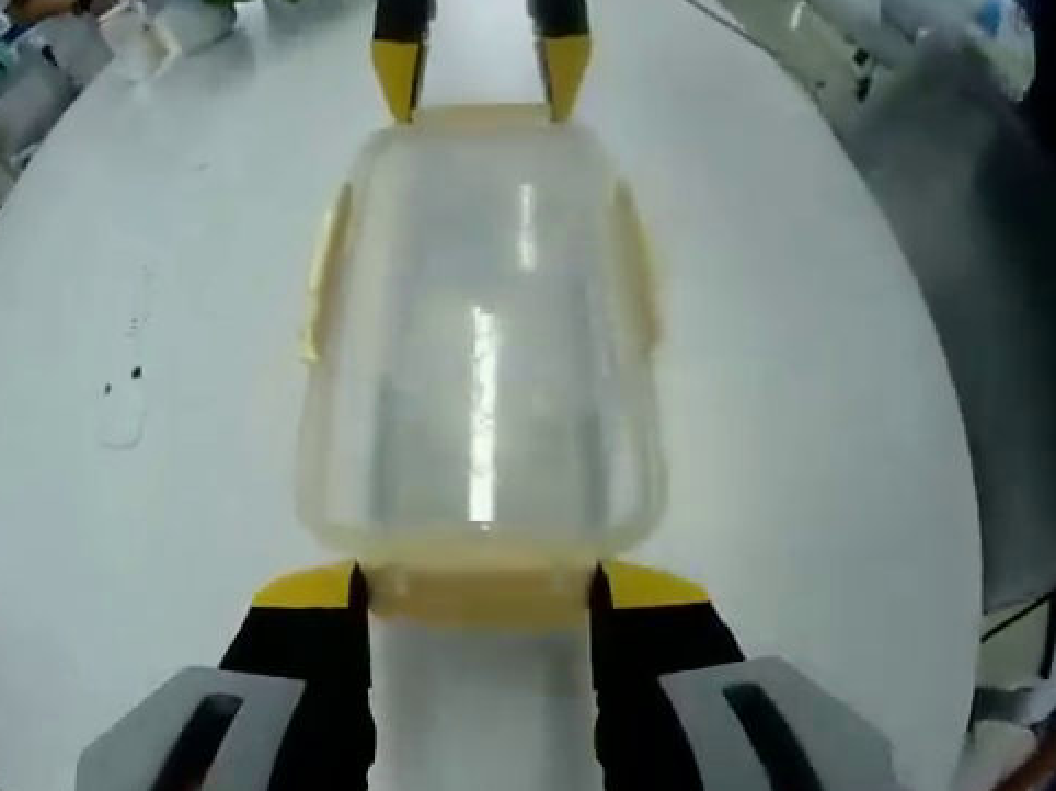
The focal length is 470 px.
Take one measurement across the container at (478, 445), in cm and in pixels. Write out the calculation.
Real size ≈ 16.3 cm
Opposite edges: (312, 367), (651, 352)
Size in the image = √((651 - 312)² + (367 - 352)²) = 339 px
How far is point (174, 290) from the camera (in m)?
0.29
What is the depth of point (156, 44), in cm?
50.3
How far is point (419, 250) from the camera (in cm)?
23.1
